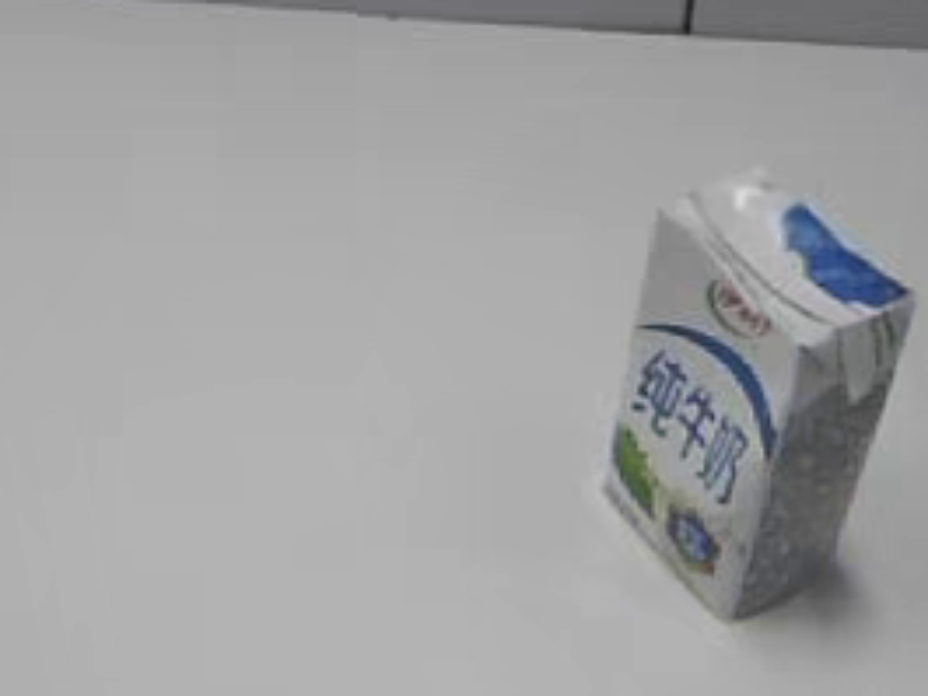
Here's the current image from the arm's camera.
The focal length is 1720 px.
Jaw opening for the milk carton seen at 772,330? Use cm.
6.7

How long do you think the milk carton seen at 772,330 is? Use cm.
10.7

Depth estimate for the milk carton seen at 772,330, please. Use cm.
41.0

